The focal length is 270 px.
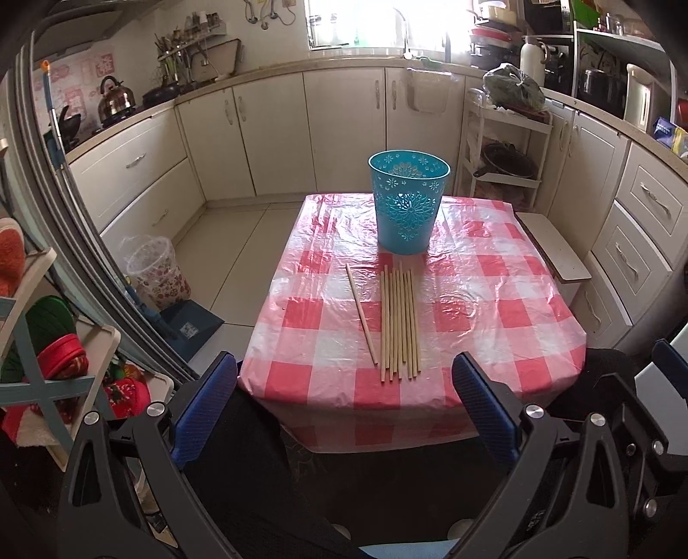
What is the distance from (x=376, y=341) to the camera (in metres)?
0.347

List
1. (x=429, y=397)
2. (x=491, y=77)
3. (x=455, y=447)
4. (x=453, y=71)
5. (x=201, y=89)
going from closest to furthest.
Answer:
(x=429, y=397)
(x=455, y=447)
(x=491, y=77)
(x=453, y=71)
(x=201, y=89)

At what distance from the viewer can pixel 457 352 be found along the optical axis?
0.322 meters

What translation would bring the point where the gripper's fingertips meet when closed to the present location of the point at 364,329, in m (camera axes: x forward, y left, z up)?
(0.231, -0.032, -0.034)

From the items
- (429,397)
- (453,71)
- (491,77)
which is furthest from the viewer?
(453,71)

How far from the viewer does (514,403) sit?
0.069 m

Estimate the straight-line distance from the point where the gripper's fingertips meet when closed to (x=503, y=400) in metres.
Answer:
0.081

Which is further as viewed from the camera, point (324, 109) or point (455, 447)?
point (324, 109)

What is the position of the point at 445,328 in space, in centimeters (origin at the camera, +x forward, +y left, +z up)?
(35.2, -14.7, -7.0)

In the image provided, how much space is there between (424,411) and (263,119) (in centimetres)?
134.8

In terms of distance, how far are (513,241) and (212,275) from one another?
1141 mm

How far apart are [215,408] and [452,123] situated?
4.381ft

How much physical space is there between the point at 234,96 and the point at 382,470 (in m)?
1.600

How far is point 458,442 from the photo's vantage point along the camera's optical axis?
0.574 meters

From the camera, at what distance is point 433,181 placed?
354 mm

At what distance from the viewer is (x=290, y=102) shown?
103.4cm

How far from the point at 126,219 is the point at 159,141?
1.501 feet

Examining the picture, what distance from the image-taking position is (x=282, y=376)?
31.3cm

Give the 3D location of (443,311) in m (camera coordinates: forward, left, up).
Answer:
(0.374, -0.151, -0.048)

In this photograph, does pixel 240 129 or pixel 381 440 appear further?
pixel 240 129

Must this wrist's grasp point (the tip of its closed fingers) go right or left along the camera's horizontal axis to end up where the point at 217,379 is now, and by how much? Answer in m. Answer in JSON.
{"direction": "left", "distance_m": 0.050}

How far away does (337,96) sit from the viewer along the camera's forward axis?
1001 millimetres

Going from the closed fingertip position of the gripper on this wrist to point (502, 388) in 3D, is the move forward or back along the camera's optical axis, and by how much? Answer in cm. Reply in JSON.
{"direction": "back", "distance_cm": 5.2}

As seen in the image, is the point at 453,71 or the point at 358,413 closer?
the point at 358,413

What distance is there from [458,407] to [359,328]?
0.173 metres

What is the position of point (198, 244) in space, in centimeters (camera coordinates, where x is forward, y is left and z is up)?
(127.7, 77.7, 18.9)

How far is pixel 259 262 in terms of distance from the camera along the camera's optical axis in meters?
1.140
